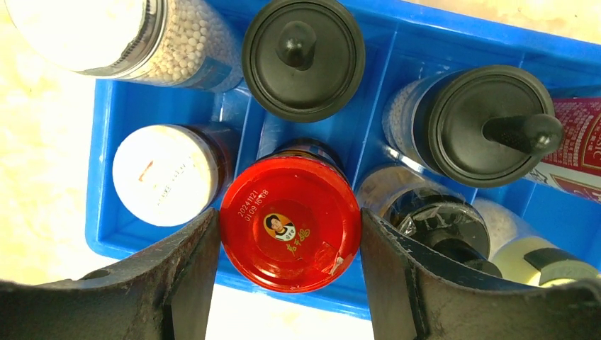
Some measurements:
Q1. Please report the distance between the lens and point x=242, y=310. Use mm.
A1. ~311 mm

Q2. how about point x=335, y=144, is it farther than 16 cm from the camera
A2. yes

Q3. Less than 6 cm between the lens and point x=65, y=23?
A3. no

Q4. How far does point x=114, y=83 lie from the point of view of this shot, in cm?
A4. ~19.0 cm

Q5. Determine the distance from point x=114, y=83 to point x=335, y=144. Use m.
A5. ~0.168 m

